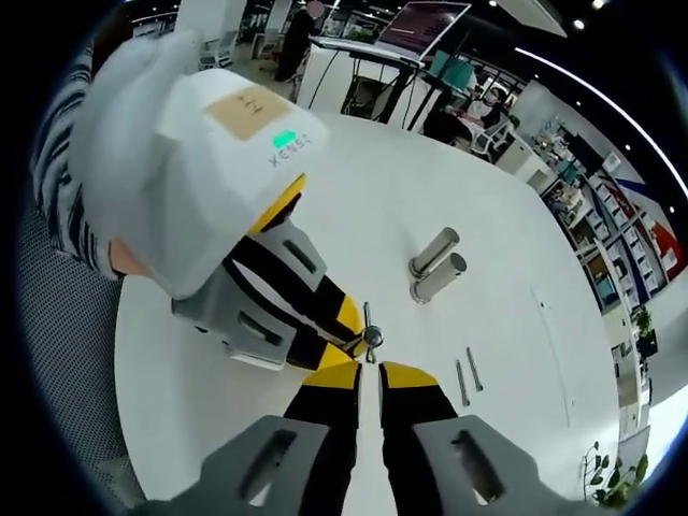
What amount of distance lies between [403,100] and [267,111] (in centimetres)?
216.7

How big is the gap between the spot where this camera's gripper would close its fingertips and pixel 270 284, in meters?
0.075

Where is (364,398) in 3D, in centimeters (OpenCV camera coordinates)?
(0.6, 10.7, 15.8)

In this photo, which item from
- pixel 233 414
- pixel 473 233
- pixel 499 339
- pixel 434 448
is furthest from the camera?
pixel 473 233

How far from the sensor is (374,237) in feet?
0.833

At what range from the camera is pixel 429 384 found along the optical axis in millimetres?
81

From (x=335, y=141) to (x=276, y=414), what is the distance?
0.385 m

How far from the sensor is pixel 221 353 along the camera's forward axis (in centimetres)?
14.1

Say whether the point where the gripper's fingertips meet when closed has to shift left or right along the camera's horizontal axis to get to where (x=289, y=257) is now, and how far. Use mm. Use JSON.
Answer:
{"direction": "left", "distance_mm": 42}

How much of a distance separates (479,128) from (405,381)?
2.523 meters

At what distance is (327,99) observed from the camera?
1558 millimetres

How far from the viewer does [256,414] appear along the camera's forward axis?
126 millimetres

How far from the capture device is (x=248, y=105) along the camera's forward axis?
43mm

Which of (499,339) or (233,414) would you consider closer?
(233,414)

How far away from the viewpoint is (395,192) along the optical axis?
0.314 meters

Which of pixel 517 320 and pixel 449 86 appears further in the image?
pixel 449 86

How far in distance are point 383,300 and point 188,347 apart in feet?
0.584

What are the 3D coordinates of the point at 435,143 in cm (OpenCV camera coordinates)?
(20.3, -31.2, 51.2)

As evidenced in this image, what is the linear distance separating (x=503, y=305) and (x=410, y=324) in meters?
0.165

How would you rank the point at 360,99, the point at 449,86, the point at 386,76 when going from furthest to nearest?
1. the point at 360,99
2. the point at 386,76
3. the point at 449,86

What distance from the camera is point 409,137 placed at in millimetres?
468

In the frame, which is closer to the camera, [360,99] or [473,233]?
[473,233]

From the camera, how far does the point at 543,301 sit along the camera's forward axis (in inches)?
12.49

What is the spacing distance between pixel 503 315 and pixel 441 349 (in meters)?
0.129

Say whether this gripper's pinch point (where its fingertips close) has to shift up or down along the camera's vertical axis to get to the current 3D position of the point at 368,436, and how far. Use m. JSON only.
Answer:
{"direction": "down", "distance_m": 0.074}

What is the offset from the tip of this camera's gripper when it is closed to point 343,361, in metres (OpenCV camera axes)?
(-0.013, 0.001, 0.011)

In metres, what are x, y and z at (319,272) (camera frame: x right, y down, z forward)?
(-0.024, 0.006, 0.140)
